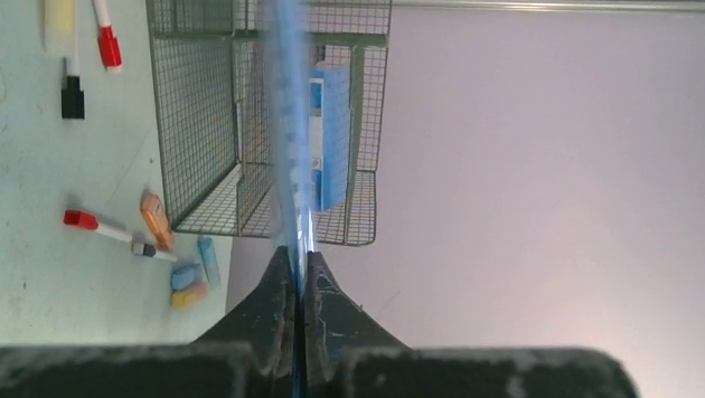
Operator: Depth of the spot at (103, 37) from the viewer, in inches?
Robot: 15.3in
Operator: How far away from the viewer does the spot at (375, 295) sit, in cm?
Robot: 89.4cm
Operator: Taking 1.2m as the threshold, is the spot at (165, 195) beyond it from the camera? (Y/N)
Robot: N
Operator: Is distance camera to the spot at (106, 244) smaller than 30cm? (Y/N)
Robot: N
